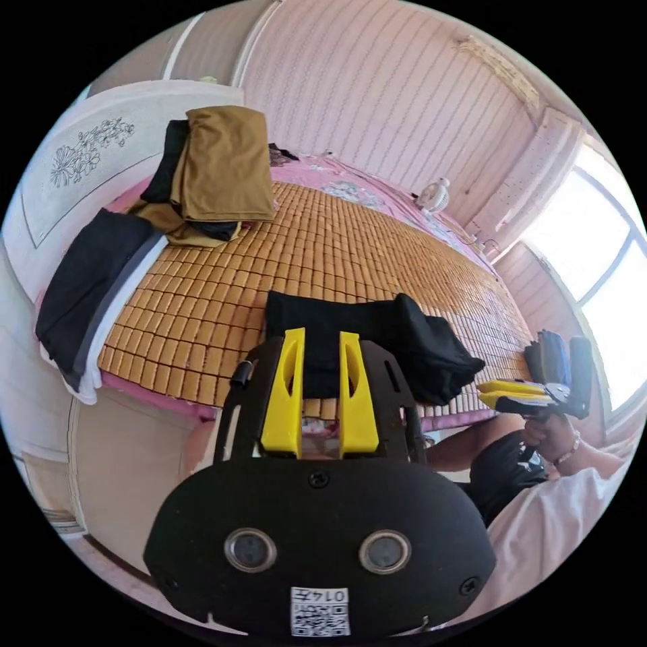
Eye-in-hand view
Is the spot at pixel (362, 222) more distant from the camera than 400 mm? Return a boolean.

true

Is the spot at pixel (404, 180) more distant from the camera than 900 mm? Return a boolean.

true

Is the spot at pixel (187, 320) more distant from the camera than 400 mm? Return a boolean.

false

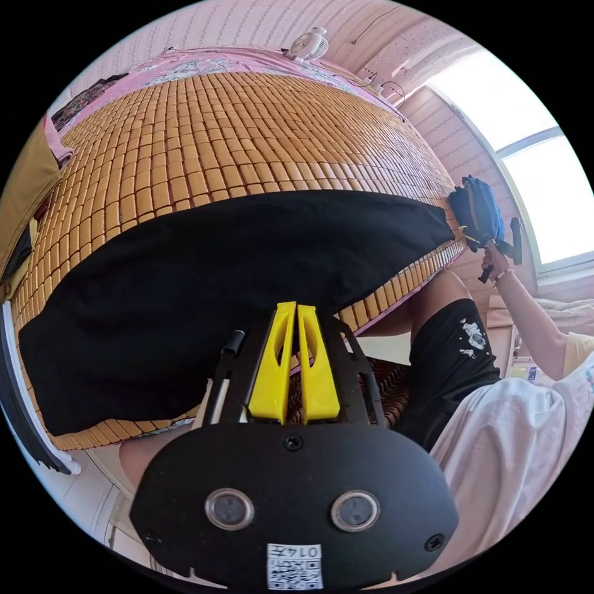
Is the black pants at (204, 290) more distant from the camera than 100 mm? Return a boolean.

true

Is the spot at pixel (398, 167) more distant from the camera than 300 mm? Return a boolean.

true

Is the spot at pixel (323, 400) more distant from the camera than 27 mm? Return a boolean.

true

